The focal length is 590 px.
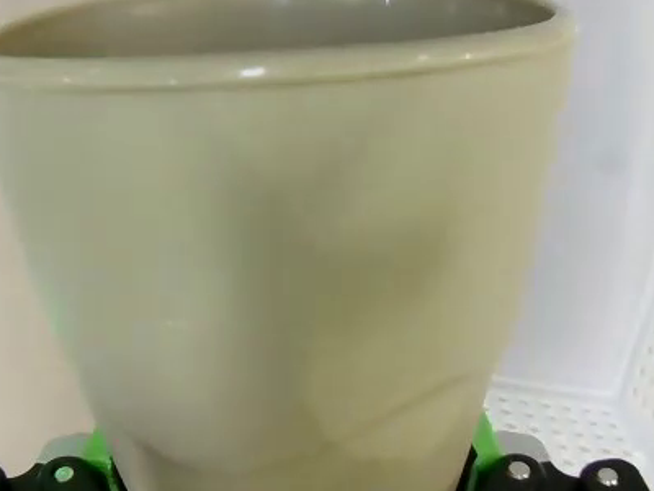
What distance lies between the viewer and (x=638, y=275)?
0.927 feet

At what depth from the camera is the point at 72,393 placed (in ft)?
1.001

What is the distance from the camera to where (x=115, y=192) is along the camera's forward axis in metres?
0.054

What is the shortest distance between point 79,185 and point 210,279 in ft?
0.053

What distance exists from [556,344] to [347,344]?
0.843 ft

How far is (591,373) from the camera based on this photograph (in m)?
0.293

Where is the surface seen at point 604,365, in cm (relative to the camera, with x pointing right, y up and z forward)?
(14.9, -6.6, 29.2)

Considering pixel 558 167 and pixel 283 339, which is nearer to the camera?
pixel 283 339

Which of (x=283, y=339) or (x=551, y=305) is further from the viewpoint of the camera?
(x=551, y=305)

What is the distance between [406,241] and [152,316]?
2.8cm

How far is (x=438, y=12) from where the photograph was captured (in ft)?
0.333

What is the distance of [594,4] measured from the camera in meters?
0.260

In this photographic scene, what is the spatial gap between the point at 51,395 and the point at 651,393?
0.329m

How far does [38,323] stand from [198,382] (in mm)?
274

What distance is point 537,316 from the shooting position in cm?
28.8

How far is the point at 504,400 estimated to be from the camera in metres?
0.296

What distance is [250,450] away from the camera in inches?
2.91

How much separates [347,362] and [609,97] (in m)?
0.259

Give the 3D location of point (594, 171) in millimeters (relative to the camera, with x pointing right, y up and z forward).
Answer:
(134, 35, 275)

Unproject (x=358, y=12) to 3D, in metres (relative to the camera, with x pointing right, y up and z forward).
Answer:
(0.007, 0.045, 0.109)
